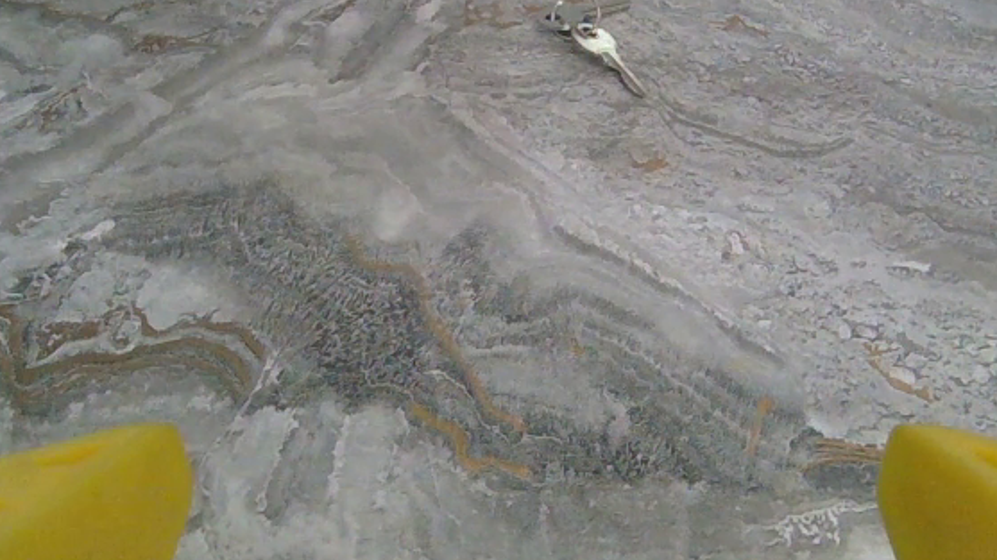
What lateral and vertical jog brings the TCP onto the line toward the key seen at <602, 43> in centimeters?

2.1 to the right, 2.4 up

fingertips to the key seen at <602, 43>, forward component along the approach axis only in centimeters?

13.8

